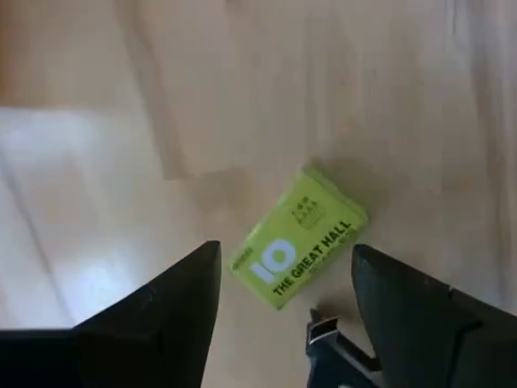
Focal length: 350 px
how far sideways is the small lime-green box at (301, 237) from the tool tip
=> My estimate is 0.009 m right.
